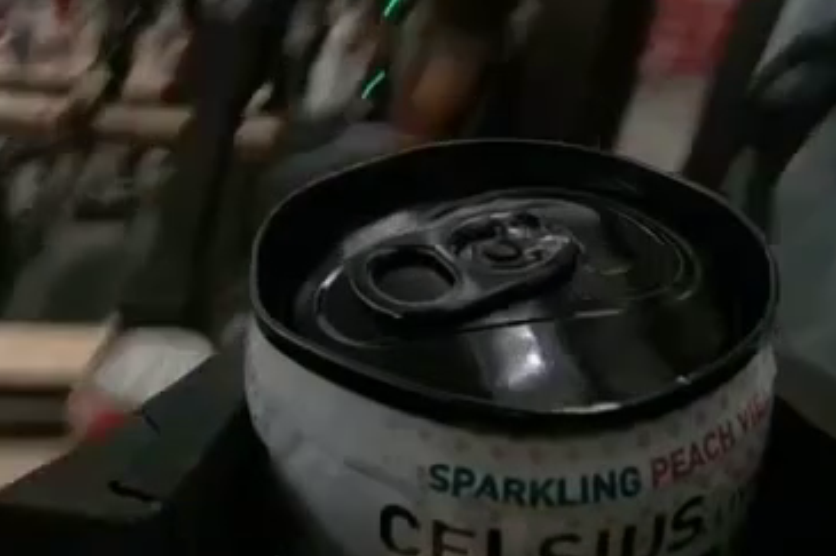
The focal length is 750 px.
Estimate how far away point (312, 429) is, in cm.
7.2
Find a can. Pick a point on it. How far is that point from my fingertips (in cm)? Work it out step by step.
Where the fingertips would meet: at (490, 353), depth ≈ 11.0 cm
Can: at (511, 353), depth ≈ 7.5 cm
Ahead = object depth - fingertip depth = 7.5 - 11.0 = -3.5 cm
Right of the fingertips ≈ -0.1 cm
Down from the fingertips ≈ -0.6 cm
Distance = sqrt(ahead^2 + right^2 + down^2) = sqrt((-3.5)^2 + (-0.1)^2 + (-0.6)^2) = 3.6 cm
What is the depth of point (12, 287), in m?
2.21
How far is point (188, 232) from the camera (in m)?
0.67
